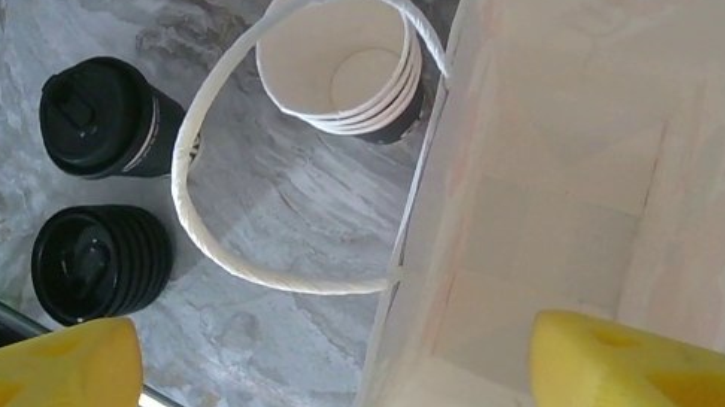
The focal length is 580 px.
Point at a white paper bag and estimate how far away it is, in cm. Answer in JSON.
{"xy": [610, 167], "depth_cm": 40.3}
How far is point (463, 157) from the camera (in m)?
0.263
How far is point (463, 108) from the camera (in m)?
0.224
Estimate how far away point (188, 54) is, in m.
0.535
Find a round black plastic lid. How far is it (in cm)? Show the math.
Location: (90, 111)
Edge pixels: (90, 58), (90, 173)
Apparent size = 173 - 58 = 115 px
Real size ~ 8.2 cm
Depth = focal length * real size / apparent size = 580 * 8.2 / 115 = 41.4 cm
